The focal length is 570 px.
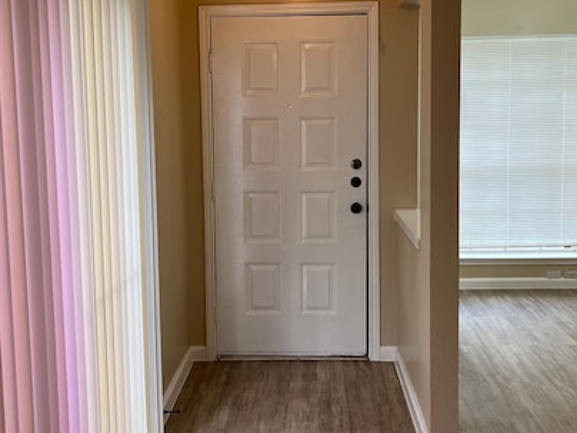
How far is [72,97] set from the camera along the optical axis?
1659 mm

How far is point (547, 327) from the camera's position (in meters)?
4.10

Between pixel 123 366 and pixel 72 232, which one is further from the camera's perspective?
pixel 123 366

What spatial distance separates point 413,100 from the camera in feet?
11.1

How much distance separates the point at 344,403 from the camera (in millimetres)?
3105

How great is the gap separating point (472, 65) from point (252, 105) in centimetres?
222

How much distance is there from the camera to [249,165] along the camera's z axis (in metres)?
3.52

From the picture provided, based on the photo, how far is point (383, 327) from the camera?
11.8 feet

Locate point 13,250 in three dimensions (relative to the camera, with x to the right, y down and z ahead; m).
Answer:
(-0.65, 0.08, 1.35)

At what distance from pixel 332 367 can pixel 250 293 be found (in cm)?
67

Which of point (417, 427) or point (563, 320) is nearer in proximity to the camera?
point (417, 427)

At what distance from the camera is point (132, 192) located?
2317 mm

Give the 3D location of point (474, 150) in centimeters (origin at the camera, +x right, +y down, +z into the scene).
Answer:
(159, -57, 481)

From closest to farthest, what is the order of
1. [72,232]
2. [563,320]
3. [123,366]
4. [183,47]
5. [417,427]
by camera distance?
1. [72,232]
2. [123,366]
3. [417,427]
4. [183,47]
5. [563,320]

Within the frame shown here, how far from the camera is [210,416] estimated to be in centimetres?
302

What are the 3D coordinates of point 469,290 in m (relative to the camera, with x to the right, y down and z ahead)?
(1.56, 0.63, 4.95)

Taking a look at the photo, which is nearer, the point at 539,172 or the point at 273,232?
the point at 273,232

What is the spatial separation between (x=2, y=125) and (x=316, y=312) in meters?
2.63

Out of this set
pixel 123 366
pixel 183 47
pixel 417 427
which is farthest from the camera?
pixel 183 47

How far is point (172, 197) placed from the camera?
3143mm

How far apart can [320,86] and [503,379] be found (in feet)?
6.61

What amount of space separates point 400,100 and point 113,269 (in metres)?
2.05

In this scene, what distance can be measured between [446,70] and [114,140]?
135cm
